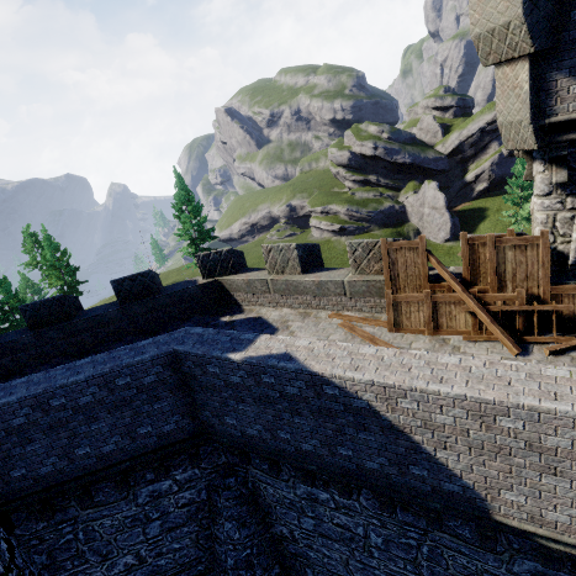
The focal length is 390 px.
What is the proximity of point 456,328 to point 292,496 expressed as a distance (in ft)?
20.2

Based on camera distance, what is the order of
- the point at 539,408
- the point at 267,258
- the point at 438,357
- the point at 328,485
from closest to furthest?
the point at 539,408
the point at 438,357
the point at 328,485
the point at 267,258

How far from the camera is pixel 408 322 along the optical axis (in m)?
9.80

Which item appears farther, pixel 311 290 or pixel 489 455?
pixel 311 290

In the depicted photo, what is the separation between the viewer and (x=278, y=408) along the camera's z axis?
8.67 m

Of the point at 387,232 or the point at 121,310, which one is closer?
the point at 121,310

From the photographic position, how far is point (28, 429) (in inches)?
379

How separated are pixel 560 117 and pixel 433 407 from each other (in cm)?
591

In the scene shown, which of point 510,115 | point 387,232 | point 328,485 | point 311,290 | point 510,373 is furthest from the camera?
point 387,232

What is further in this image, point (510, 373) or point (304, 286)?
point (304, 286)

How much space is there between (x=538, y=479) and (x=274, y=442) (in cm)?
524

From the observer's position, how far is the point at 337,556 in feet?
35.9

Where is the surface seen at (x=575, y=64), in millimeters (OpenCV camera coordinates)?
(5177, -4027, 6819)

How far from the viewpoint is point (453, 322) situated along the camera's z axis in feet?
30.5

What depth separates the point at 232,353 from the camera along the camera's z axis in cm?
883

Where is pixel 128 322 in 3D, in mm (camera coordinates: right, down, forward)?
(-5389, 1140, 13572)

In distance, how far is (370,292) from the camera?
35.7 feet

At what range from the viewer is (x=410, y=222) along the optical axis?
60.5m

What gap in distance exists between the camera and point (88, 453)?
10163mm

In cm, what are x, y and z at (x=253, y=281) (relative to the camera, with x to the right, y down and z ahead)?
(-113, -23, 1302)

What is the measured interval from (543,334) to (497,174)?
57943 mm

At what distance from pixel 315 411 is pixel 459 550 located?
423cm

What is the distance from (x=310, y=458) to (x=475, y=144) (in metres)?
62.2
